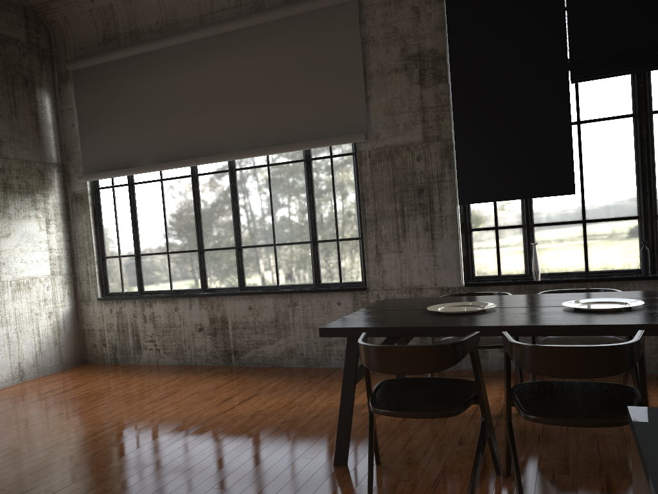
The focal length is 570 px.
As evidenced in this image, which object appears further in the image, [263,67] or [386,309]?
[263,67]

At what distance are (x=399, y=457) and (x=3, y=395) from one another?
213 inches

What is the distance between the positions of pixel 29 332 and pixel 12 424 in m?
2.42

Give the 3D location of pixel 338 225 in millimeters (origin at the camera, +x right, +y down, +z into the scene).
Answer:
(116, -498, 7103)

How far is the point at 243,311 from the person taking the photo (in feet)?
25.0

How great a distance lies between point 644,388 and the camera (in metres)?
3.16

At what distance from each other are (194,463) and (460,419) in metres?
2.22

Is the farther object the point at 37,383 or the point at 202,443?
the point at 37,383

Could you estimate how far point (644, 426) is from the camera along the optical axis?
102 cm

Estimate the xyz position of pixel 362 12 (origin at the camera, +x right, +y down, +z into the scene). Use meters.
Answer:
(0.39, -2.96, 6.67)

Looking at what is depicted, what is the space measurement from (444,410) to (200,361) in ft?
17.2

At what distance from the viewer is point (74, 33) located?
8.35 m

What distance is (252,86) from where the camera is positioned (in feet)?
23.8

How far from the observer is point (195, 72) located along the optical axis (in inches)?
297

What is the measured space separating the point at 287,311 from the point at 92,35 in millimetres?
4945

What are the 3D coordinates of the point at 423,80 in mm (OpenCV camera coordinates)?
(1068, -2101, 6463)

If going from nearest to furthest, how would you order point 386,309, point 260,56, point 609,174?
point 386,309 → point 609,174 → point 260,56

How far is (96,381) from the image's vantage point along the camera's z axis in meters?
7.43

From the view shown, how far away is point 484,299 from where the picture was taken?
4.93m

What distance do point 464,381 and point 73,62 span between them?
24.1ft

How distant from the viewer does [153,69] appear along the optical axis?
7.80m

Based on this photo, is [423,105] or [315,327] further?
[315,327]

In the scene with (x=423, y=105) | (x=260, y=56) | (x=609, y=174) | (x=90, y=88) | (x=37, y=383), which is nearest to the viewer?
(x=609, y=174)
